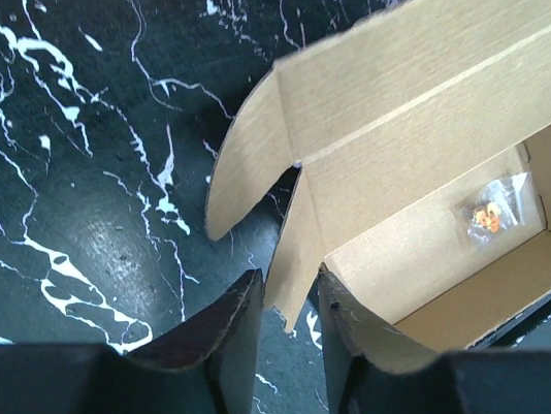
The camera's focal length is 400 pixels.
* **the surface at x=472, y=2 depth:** 119 mm.
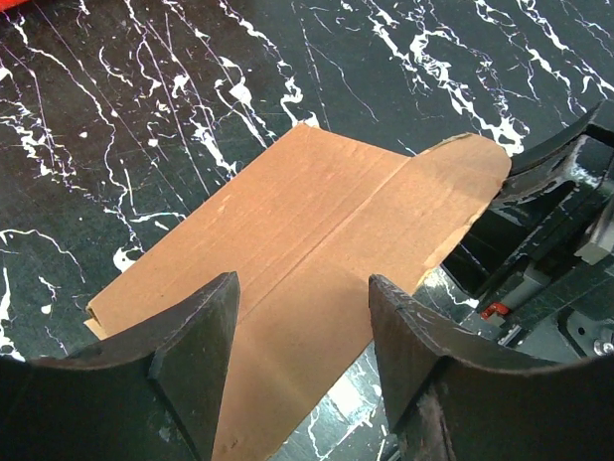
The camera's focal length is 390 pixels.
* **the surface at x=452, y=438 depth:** 67 mm.
